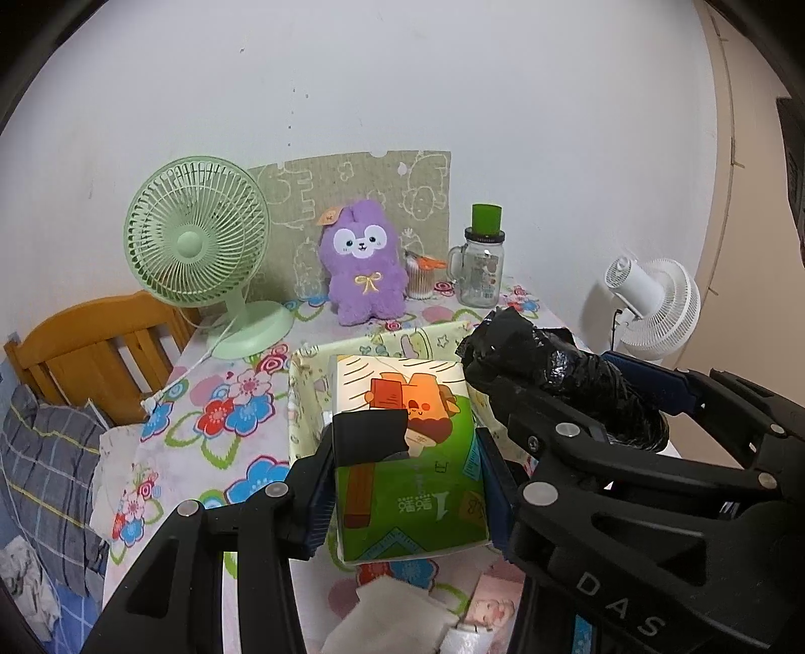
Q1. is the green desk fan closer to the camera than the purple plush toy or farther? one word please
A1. closer

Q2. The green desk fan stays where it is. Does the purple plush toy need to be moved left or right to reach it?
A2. left

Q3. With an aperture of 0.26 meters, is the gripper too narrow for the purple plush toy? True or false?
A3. false

